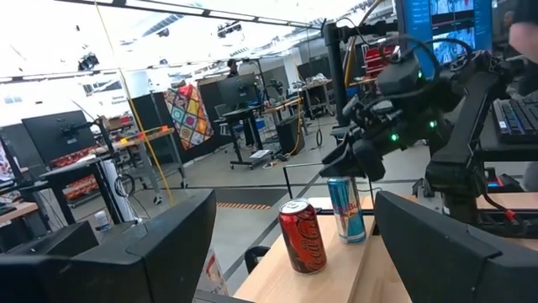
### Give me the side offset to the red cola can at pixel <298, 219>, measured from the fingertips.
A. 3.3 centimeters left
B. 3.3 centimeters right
B.

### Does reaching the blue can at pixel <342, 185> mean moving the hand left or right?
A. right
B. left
A.

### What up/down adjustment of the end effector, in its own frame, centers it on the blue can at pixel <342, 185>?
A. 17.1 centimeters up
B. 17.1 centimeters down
B.

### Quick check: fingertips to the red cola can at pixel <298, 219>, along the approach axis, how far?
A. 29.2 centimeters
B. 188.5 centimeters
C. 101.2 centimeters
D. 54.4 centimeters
A.

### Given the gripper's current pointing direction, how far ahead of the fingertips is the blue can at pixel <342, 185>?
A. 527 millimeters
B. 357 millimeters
B.

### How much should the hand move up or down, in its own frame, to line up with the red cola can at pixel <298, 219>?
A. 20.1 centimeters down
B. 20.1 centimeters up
A.

